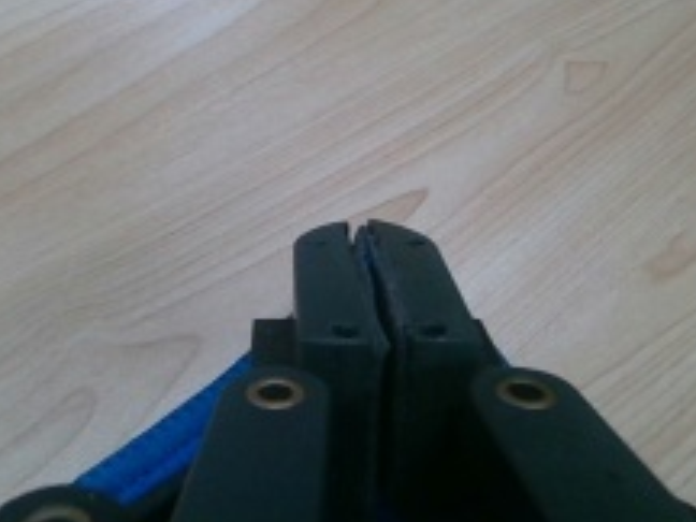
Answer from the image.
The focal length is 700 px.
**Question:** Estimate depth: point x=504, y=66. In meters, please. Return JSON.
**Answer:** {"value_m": 0.216}

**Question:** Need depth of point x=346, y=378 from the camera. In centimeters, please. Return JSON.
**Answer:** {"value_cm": 8.3}

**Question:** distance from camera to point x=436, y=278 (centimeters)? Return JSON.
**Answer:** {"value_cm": 10.1}

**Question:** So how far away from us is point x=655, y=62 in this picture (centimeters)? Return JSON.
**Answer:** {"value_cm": 23.2}

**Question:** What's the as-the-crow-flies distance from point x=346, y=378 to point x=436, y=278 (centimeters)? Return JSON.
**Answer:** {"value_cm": 2.5}

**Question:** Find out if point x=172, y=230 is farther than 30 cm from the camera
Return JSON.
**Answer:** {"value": false}

